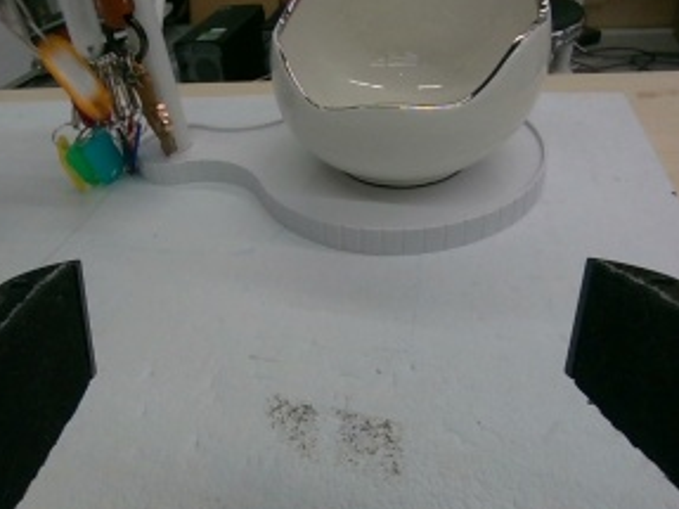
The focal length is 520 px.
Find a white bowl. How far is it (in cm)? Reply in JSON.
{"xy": [412, 53], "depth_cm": 30.5}
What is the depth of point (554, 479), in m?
0.162
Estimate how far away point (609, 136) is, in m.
0.312
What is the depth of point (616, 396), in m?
0.084
